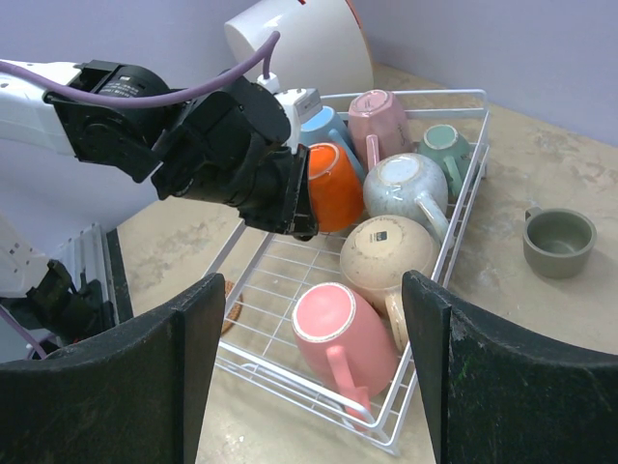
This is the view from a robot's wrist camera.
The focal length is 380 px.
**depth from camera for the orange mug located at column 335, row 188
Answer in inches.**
around 17.8 in

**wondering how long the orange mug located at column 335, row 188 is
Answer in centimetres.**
around 10.8 cm

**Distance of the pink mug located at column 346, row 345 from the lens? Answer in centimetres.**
around 30.1 cm

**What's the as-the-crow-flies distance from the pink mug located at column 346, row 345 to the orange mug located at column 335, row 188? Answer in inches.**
around 8.2 in

